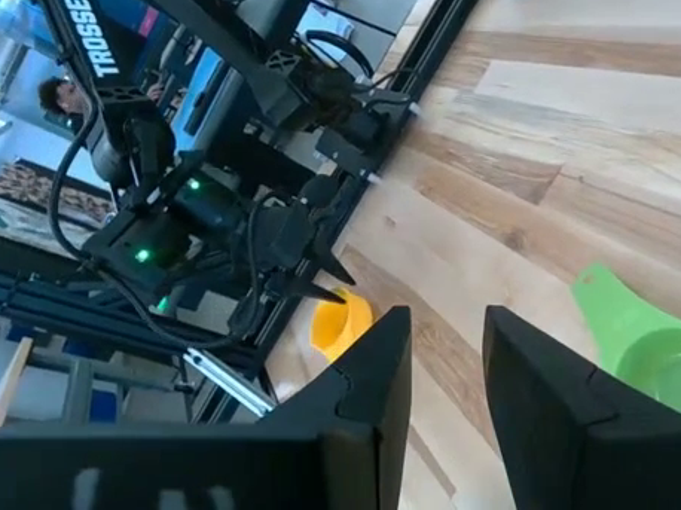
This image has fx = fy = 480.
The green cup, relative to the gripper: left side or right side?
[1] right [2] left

[1]

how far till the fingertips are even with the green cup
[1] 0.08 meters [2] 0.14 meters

[2]

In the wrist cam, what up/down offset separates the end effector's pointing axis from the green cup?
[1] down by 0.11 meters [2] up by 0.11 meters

[1]

